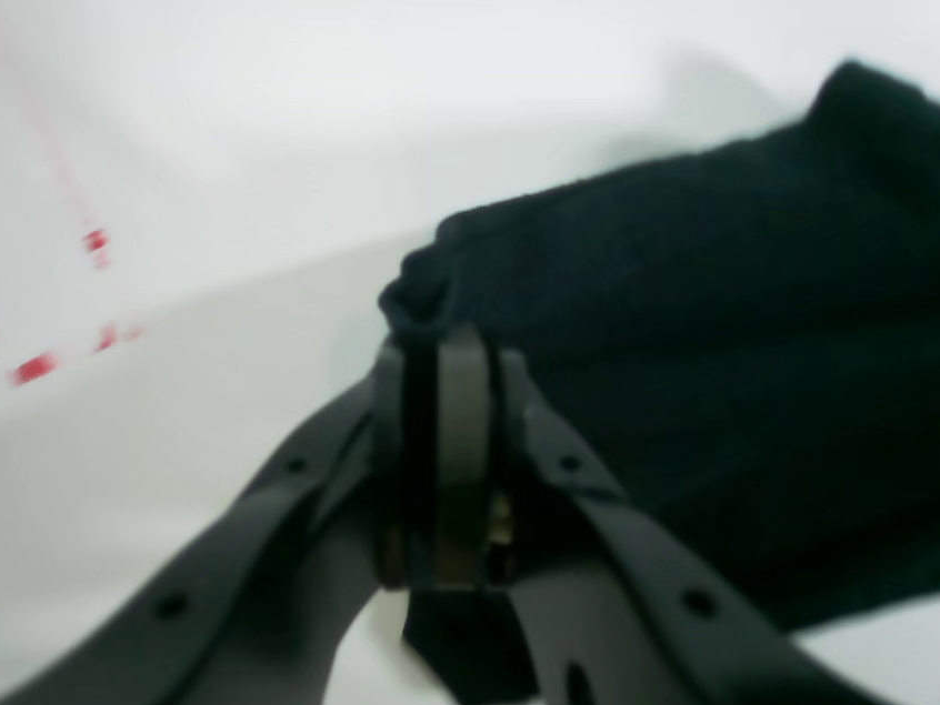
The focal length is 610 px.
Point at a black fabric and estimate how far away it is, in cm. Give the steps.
Position in the image: (818, 309)
Opposite edges: (738, 142), (858, 610)
Apparent span = √((858 - 738)² + (610 - 142)²) = 483 px
True span ≈ 13.6 cm
Distance from the camera = focal length · true span / apparent span = 610 · 13.6 / 483 = 17.2 cm
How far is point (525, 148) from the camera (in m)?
0.193
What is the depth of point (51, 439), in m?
0.274
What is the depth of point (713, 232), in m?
0.157
